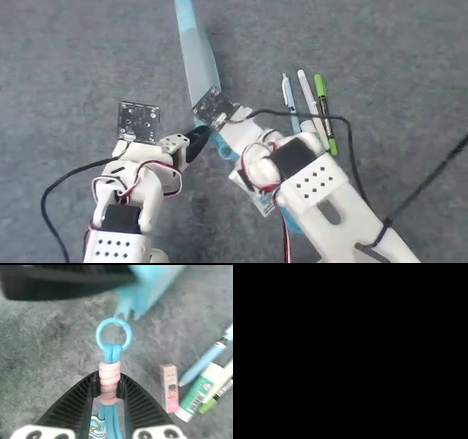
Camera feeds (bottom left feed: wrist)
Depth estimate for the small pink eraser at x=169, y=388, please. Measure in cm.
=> Around 20.2 cm
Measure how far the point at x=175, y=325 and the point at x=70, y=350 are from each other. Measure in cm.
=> Around 13.7 cm
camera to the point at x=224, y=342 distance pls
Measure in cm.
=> Around 22.1 cm
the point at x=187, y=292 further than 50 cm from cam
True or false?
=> False
